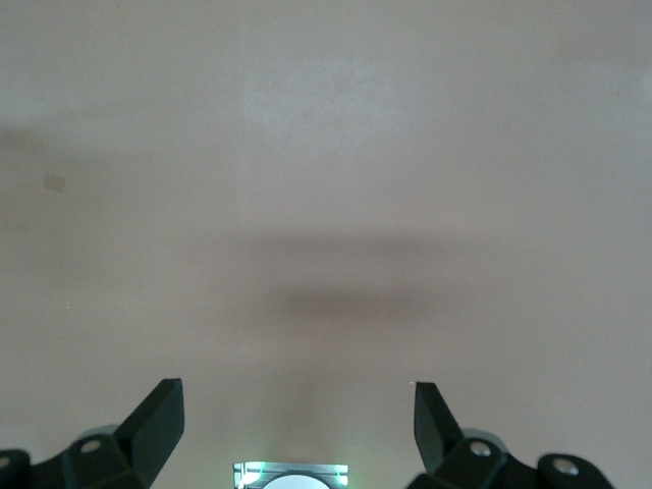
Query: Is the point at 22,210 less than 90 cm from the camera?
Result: Yes
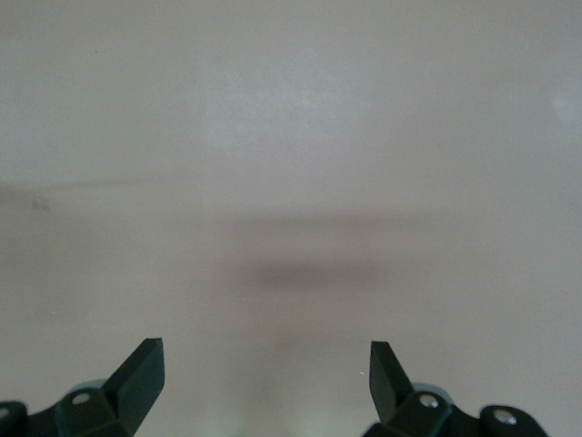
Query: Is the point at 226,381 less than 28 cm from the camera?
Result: No
